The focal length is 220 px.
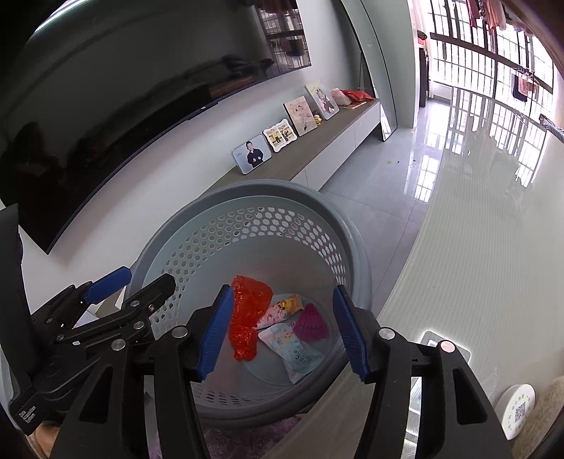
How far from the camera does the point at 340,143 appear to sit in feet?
3.323

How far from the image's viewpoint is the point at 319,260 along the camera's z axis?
10.62 inches

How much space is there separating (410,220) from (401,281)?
110.6 cm

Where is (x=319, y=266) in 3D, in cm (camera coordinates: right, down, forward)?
(4.7, 3.2, 27.5)

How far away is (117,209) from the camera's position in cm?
58.9

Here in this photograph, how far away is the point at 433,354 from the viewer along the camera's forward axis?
0.064 meters

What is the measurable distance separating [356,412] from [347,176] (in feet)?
4.602

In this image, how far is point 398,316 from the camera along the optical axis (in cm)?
10.9

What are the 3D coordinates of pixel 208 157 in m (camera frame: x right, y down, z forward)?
(-0.302, -0.340, 0.805)

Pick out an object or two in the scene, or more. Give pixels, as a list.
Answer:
- round white puck (518, 410)

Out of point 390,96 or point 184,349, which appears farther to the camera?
point 390,96

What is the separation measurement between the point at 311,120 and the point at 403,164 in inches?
31.16

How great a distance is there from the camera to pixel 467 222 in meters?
0.132

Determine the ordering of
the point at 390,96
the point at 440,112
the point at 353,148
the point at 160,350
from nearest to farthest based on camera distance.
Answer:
the point at 160,350, the point at 353,148, the point at 390,96, the point at 440,112

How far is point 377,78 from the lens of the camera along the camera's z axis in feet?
4.194

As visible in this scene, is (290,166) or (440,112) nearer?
(290,166)

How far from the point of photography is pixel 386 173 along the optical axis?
129.2 cm

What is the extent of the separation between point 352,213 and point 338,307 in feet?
3.619
